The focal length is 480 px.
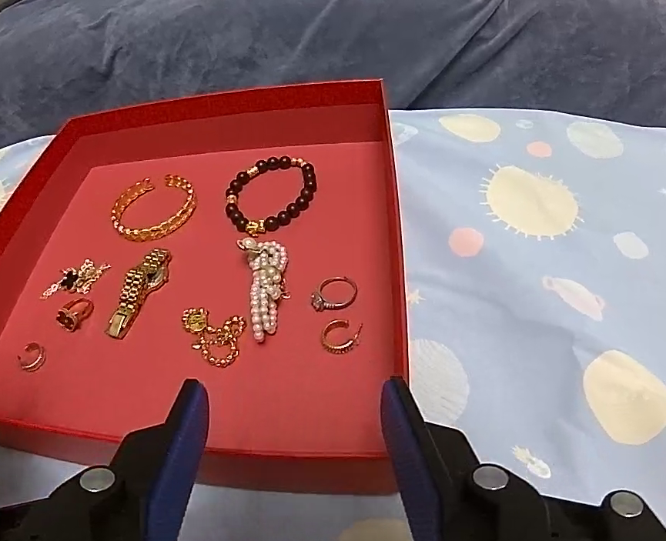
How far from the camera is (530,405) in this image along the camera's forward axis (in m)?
0.195

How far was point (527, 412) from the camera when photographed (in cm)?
19.4

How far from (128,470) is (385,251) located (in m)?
0.197

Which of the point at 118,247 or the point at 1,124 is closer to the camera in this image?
the point at 118,247

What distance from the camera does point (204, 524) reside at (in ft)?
0.558

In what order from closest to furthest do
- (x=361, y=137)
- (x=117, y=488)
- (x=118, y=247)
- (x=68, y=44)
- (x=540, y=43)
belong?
1. (x=117, y=488)
2. (x=118, y=247)
3. (x=361, y=137)
4. (x=540, y=43)
5. (x=68, y=44)

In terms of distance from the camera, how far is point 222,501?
0.177 metres

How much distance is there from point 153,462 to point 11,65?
39.17 inches

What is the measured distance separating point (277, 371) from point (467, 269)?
0.363 feet

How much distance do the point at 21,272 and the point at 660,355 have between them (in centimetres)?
38.1

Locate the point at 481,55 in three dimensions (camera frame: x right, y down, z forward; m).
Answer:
(0.245, -0.342, 0.683)

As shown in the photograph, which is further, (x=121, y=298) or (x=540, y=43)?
(x=540, y=43)

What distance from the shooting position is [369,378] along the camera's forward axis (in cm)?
21.0

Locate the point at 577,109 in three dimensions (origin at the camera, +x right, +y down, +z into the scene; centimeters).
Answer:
(42.2, -26.9, 69.9)

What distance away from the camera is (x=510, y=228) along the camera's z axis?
0.878ft

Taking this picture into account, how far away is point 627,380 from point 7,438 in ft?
0.943

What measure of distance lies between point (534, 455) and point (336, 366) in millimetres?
99

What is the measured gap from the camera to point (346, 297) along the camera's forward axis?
24.0cm

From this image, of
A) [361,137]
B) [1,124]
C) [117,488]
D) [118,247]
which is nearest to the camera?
[117,488]

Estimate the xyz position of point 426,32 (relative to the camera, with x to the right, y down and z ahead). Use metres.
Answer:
(0.153, -0.373, 0.673)

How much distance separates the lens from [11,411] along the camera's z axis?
0.674ft

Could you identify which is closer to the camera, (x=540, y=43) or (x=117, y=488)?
(x=117, y=488)

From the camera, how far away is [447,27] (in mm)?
665
